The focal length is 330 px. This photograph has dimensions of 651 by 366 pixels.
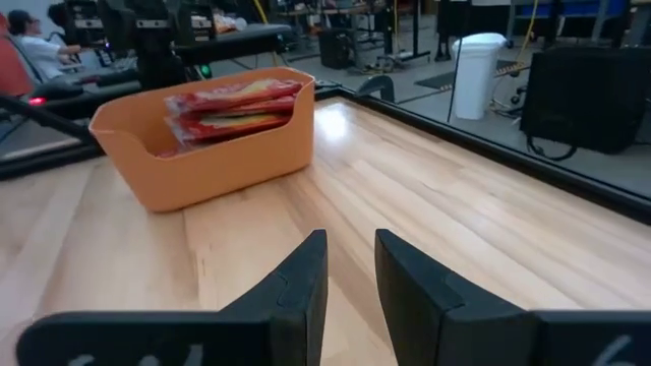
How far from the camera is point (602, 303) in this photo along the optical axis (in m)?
0.235

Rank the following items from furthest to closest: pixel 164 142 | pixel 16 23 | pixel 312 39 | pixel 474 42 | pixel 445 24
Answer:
pixel 312 39 > pixel 445 24 > pixel 16 23 > pixel 474 42 > pixel 164 142

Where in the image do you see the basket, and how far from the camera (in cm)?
[203,153], 38.6 cm

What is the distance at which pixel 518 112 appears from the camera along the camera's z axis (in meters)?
2.622

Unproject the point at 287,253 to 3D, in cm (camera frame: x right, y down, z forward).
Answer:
(-3.5, 6.8, 32.2)

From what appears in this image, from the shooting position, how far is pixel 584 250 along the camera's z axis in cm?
28.0

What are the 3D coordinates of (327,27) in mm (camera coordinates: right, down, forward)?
(58, -2202, 4632)

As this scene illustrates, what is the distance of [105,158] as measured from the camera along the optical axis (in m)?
0.623

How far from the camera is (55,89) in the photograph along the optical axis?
0.824m

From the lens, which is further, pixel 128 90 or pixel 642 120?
pixel 642 120

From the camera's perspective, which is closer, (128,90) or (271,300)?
(271,300)

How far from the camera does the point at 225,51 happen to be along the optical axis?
88.8 centimetres

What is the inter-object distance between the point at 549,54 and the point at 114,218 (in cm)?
242.6

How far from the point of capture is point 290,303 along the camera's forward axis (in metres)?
0.060

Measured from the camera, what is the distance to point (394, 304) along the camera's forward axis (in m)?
0.086

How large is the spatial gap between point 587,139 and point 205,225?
2328mm

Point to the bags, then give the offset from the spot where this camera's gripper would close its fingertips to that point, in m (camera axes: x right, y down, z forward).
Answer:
(234, 107), offset (-0.125, -0.118, 0.317)

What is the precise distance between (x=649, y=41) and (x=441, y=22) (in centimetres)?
292.1

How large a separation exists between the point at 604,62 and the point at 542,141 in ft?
1.723
